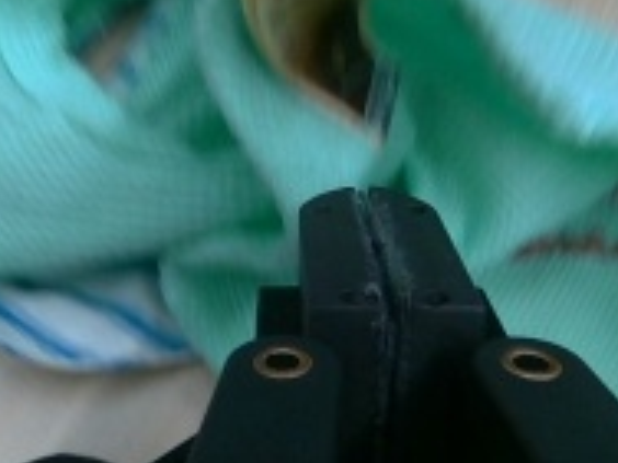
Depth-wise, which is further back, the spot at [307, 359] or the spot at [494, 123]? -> The spot at [494, 123] sits farther back.
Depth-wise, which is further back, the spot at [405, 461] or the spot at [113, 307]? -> The spot at [113, 307] sits farther back.
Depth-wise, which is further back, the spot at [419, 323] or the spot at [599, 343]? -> The spot at [599, 343] sits farther back.
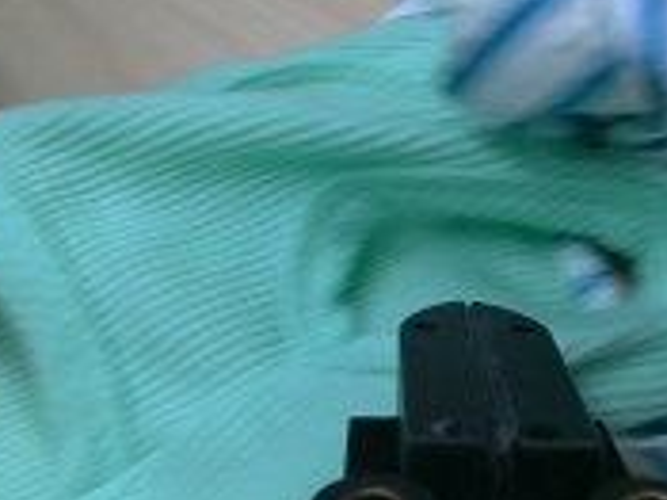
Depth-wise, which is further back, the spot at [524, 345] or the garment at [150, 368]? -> The garment at [150, 368] sits farther back.
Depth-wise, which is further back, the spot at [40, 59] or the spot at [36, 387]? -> The spot at [40, 59] sits farther back.
